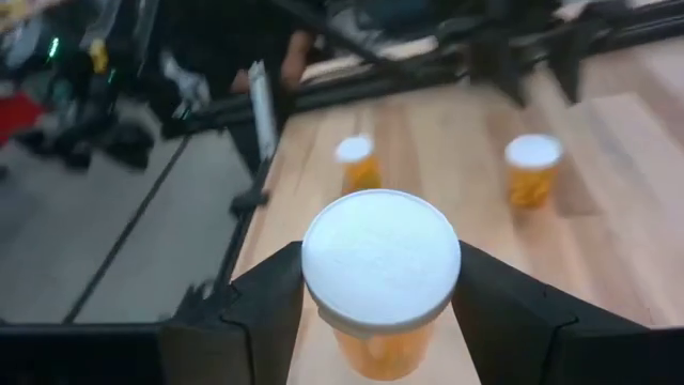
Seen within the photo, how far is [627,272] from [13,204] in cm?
346.6

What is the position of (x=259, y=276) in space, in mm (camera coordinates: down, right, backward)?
(18, -19, -78)

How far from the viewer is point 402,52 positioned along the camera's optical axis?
664 mm

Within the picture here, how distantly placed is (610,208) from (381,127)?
310 mm

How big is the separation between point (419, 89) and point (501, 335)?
55.3 centimetres

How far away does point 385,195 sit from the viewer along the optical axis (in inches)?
4.15

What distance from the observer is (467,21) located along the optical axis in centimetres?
34.5

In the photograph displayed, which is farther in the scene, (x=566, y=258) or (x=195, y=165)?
(x=195, y=165)

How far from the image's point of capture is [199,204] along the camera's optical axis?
1.822 meters

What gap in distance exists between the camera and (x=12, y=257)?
204.7 centimetres

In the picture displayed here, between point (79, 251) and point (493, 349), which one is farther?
point (79, 251)

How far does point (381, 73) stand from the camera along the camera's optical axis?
1.901 feet

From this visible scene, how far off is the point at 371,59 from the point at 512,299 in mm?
541

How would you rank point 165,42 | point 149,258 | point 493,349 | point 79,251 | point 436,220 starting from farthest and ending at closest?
point 79,251 → point 149,258 → point 165,42 → point 436,220 → point 493,349

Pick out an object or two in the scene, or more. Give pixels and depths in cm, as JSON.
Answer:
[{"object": "white cap", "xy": [382, 268], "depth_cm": 9.1}]

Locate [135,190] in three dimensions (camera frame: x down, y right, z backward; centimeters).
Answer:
(-3.3, -130.7, -216.2)

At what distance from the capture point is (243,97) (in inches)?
28.11

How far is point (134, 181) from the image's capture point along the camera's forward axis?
2254mm
